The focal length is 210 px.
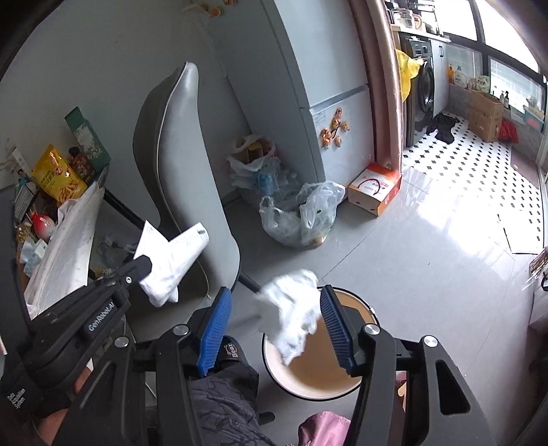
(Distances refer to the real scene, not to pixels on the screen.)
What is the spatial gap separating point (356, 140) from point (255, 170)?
1.707ft

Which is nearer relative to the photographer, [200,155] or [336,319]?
[336,319]

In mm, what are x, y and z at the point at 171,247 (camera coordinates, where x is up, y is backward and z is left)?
(-12, -197, 105)

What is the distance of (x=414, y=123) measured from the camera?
43.00 inches

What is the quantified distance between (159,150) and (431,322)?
976mm

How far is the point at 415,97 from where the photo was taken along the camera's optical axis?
0.928 meters

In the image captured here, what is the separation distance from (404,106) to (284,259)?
1.192 meters

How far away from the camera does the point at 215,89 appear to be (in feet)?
2.880

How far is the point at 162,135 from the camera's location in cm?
26.0

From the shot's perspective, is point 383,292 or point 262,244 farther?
point 262,244

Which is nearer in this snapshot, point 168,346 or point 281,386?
point 168,346

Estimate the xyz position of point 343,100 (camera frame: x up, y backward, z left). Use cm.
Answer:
(56.7, -72.2, -29.3)

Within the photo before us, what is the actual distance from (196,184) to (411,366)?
0.381 m

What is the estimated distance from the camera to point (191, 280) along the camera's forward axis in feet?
1.704

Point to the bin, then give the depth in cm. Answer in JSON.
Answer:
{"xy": [319, 381], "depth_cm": 47.5}

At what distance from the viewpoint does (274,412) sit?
580 millimetres

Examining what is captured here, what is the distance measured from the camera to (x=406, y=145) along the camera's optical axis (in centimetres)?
124.9

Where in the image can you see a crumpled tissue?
(291, 316)

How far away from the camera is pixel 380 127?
2.965ft
